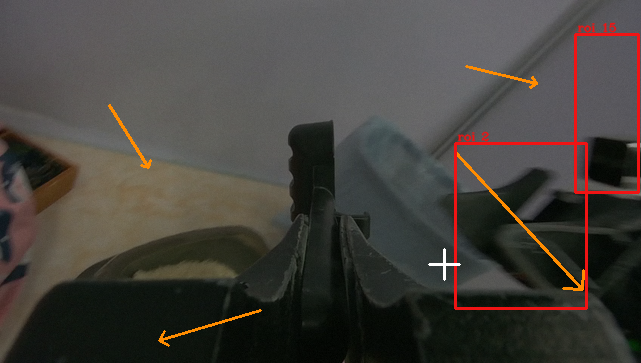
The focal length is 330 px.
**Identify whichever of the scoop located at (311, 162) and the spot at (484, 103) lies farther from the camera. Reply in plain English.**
When the scoop located at (311, 162) and the spot at (484, 103) are compared by camera distance, the farther is the spot at (484, 103).

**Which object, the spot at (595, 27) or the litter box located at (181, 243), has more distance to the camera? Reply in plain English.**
Depth comparison of the spot at (595, 27) and the litter box located at (181, 243): the farther is the spot at (595, 27).

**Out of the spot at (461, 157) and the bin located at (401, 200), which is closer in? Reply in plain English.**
Of the spot at (461, 157) and the bin located at (401, 200), nearest the camera position is the bin located at (401, 200).

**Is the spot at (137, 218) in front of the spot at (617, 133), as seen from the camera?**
yes

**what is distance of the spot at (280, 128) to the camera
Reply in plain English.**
The depth at the spot at (280, 128) is 722 mm.

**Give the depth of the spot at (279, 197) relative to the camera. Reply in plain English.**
From the viewpoint of this photo, the spot at (279, 197) is 760 mm away.

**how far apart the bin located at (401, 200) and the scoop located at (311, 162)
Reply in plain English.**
As the crow flies, the bin located at (401, 200) to the scoop located at (311, 162) is 224 mm.

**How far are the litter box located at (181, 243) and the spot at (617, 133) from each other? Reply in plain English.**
The distance of the litter box located at (181, 243) from the spot at (617, 133) is about 857 mm.

